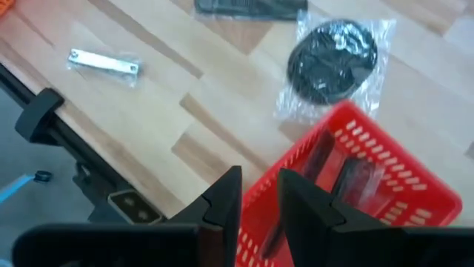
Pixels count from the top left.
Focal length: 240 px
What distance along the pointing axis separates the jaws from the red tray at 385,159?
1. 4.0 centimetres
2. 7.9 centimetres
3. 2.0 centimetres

2

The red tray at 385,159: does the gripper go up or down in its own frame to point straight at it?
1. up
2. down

2

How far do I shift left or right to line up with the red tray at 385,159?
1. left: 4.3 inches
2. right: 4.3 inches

2

